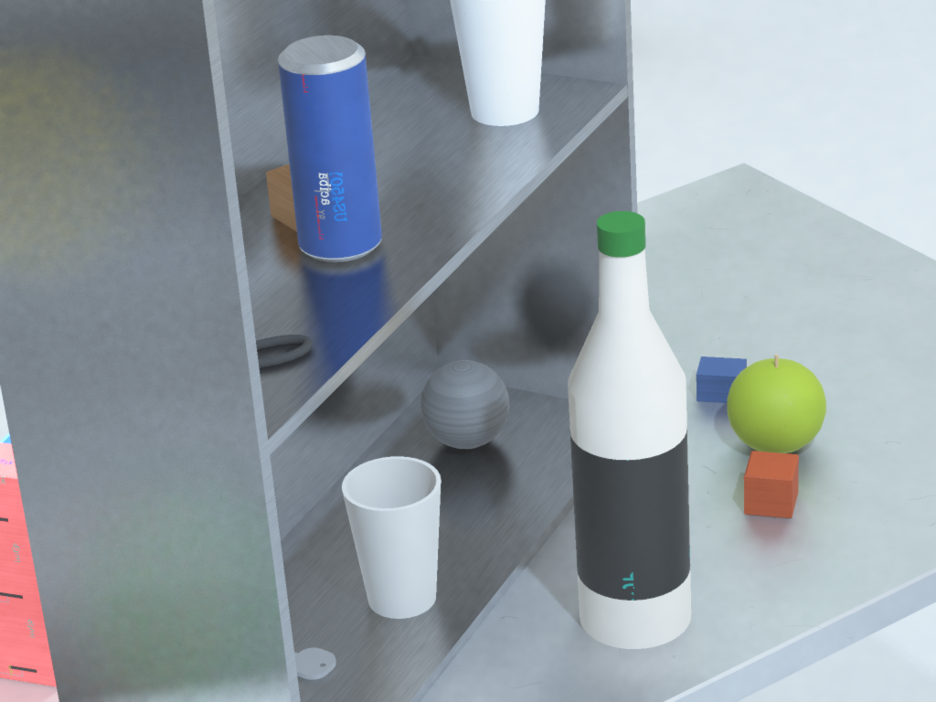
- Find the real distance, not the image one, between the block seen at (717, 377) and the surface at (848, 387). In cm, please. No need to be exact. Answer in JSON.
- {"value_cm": 11}
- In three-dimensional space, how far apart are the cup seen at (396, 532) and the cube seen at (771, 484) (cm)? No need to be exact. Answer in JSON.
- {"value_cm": 29}
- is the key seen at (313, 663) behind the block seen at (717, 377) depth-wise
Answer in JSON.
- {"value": false}
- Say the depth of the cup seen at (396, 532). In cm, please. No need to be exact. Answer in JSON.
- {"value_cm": 161}
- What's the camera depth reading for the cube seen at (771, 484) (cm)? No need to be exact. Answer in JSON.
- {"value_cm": 174}
